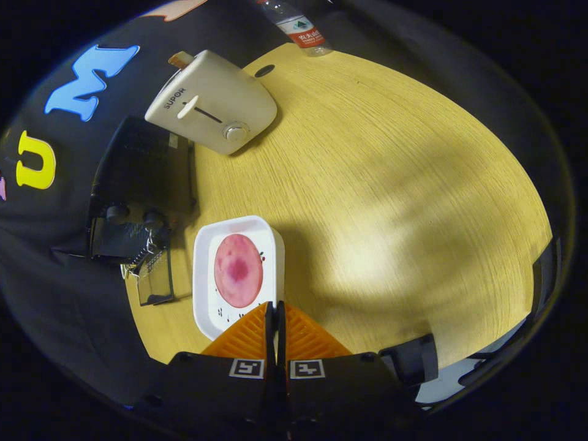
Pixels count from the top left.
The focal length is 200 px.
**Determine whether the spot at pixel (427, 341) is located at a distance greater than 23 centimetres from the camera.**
No.

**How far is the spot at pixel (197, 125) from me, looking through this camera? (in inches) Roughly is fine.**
9 inches.

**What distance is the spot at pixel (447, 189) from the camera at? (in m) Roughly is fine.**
0.15 metres.

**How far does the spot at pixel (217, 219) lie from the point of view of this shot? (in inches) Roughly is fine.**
12 inches.

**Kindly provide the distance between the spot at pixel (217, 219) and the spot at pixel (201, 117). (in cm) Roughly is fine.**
18 centimetres.

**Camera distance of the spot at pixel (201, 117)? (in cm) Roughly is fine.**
21 centimetres.

